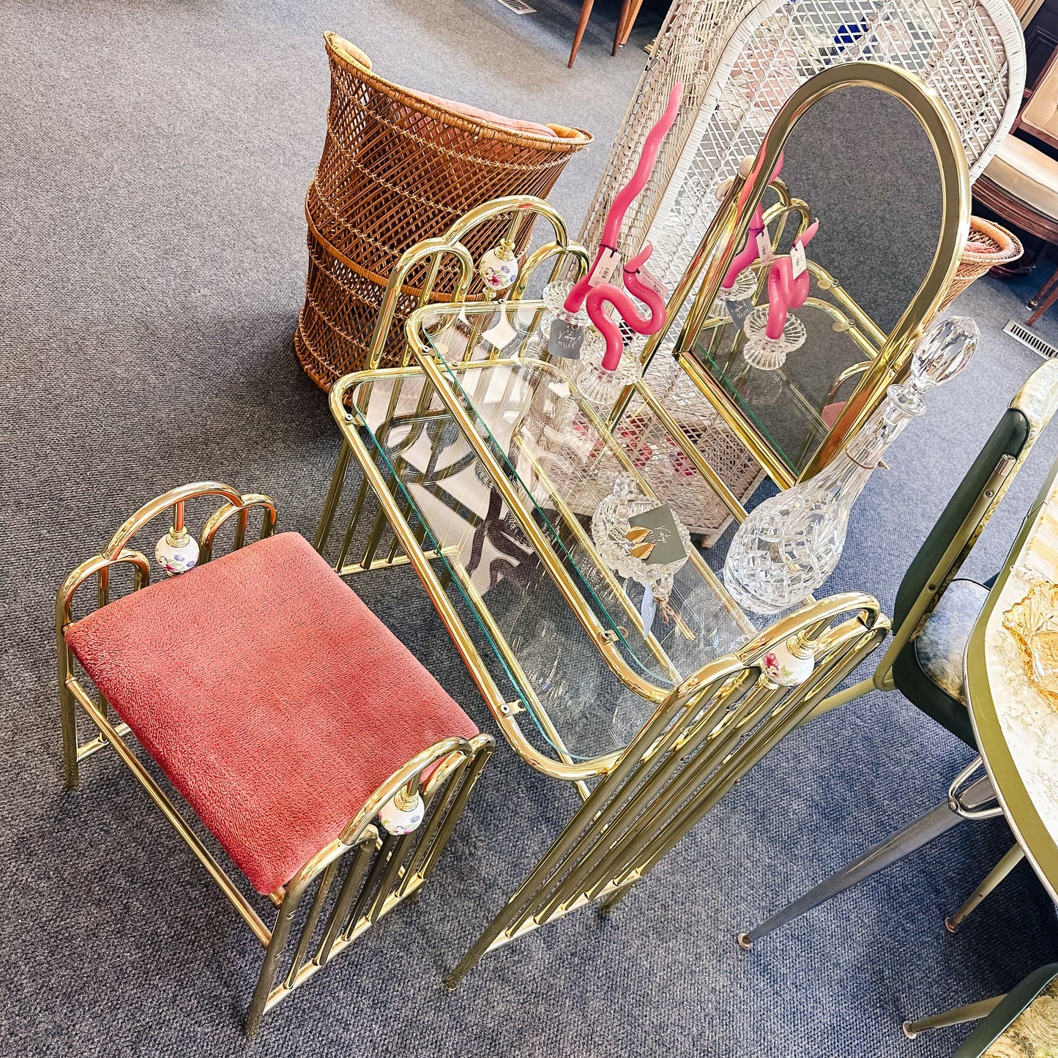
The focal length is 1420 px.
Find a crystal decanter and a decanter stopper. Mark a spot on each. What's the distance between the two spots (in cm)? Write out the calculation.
Crystal decanter: at (829, 496), depth ≈ 125.7 cm
Decanter stopper: at (936, 360), depth ≈ 119.1 cm
Difference across the image ≈ 13.6 cm
Depth difference = 125.7 - 119.1 = 6.6 cm
Straight-line distance = √(difference across the image² + depth difference²) = √(13.6² + 6.6²) = 15.1 cm
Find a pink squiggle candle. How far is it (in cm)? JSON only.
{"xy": [627, 196], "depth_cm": 141.1}
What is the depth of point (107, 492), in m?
1.71
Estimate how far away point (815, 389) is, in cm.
138.0
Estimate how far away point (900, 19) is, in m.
1.41
